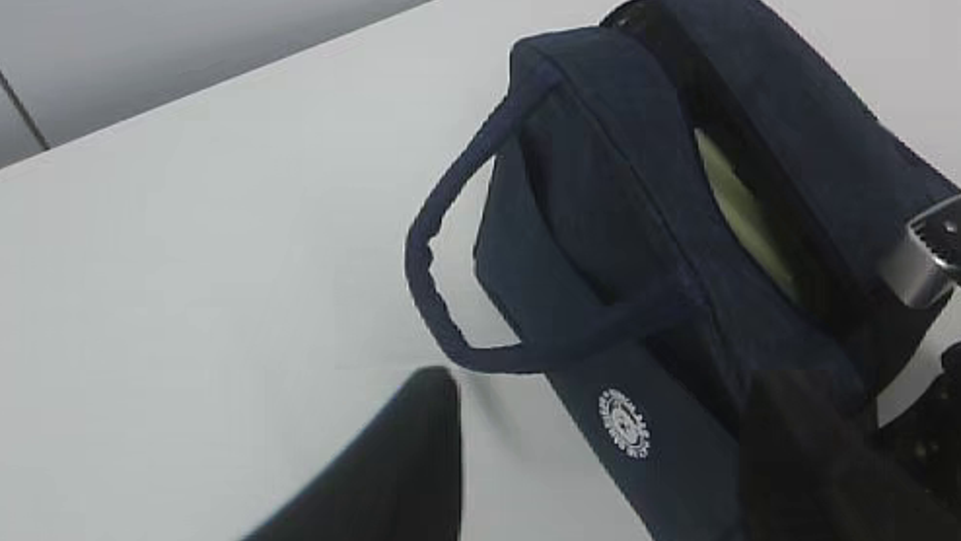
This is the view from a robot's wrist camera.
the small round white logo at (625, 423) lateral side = right
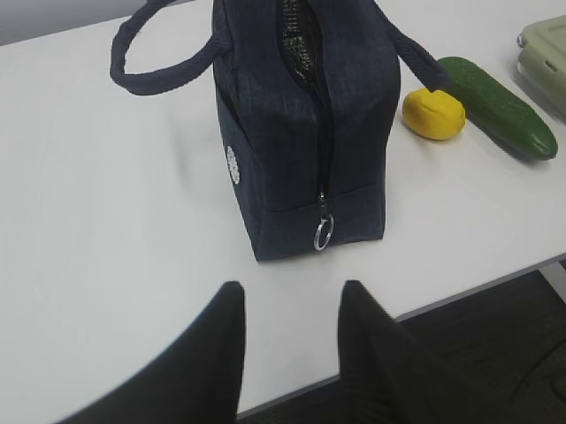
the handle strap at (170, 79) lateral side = left
